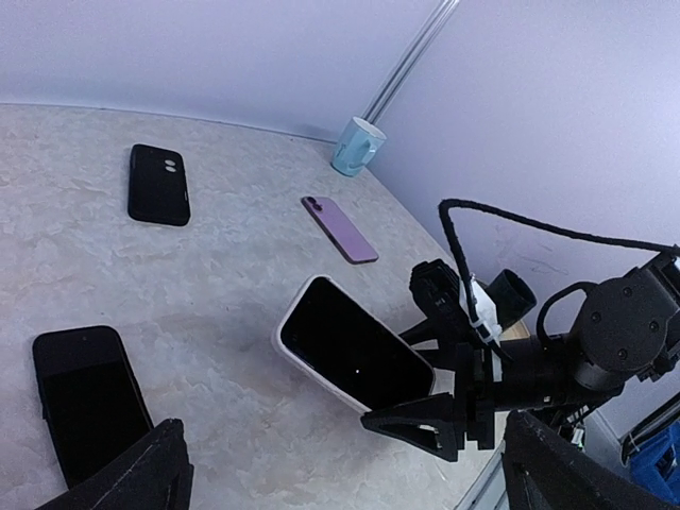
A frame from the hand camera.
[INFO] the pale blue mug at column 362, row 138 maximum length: 4.8 inches
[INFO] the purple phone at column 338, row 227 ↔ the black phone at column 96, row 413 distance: 17.6 inches
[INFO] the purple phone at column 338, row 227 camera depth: 23.3 inches
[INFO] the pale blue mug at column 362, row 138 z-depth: 28.4 inches
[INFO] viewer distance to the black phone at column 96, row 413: 8.1 inches
